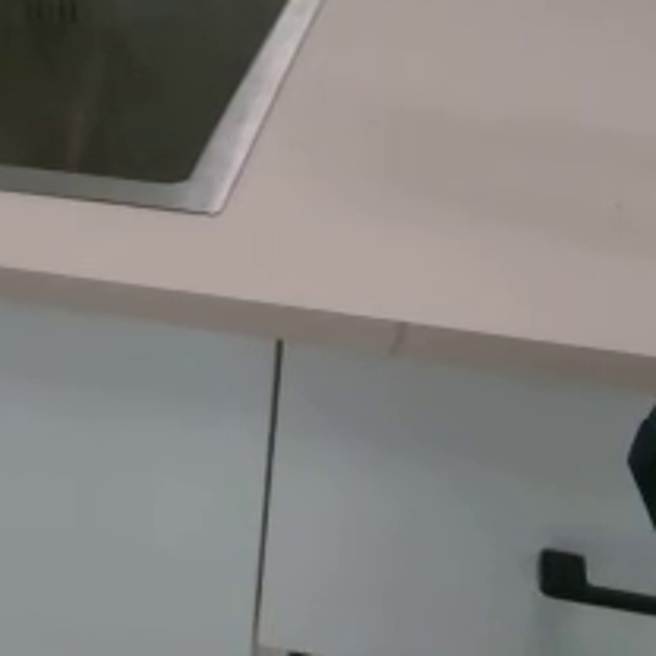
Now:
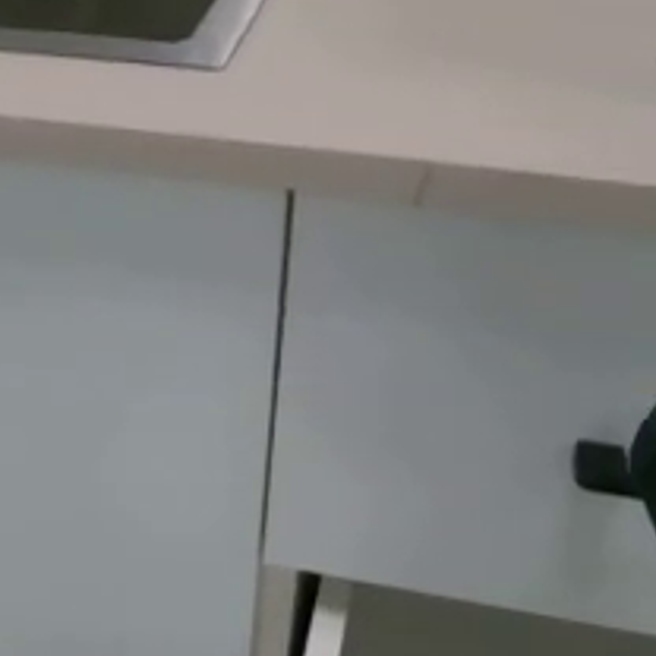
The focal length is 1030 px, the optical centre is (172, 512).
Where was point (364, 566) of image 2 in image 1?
[351, 649]
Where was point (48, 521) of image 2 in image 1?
[58, 604]
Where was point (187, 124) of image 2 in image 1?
[188, 279]
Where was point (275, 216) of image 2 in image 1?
[265, 359]
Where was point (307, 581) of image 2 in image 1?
out of view
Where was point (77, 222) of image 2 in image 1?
[87, 354]
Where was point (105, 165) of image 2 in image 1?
[114, 314]
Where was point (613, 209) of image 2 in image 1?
[569, 368]
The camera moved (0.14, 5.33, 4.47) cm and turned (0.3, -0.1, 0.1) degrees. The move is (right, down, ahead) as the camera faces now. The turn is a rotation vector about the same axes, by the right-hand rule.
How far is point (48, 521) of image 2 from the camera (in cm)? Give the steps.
In image 1: (58, 604)
Lens distortion: small
With the camera's turn undone = (58, 604) rotated by (-0.3, 0.1, -0.1) degrees = (60, 610)
Disparity in y = 610 - 521 = 89 px
Pixels from centre = 610 - 512 = 98 px
Depth = (focal length · move down - pixels from centre · move ahead) / disparity = (1030 · 5.33 - 98 · 4.47) / 89 = (5489.9 - 438.06) / 89 = 5051.84 / 89 = 56.8 cm
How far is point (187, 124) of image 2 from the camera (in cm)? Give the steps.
In image 1: (188, 279)
Lens distortion: small
With the camera's turn undone = (188, 279) rotated by (-0.3, 0.1, -0.1) degrees = (189, 285)
Disparity in y = 285 - 124 = 161 px
Pixels from centre = 285 - 512 = -227 px
Depth = (focal length · move down - pixels from centre · move ahead) / disparity = (1030 · 5.33 - (-227) · 4.47) / 161 = (5489.9 - (-1014.69)) / 161 = 6504.59 / 161 = 40.4 cm
